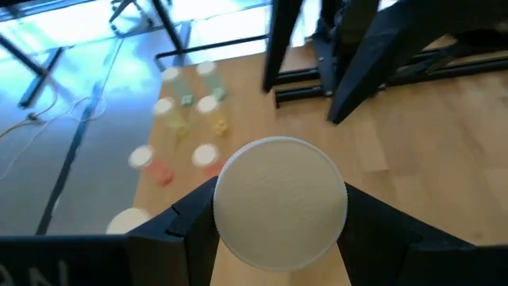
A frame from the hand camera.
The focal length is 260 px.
* **sideways move to the white cap at [277, 208]:** 0.002 metres left
* **camera depth of the white cap at [277, 208]:** 0.095 metres
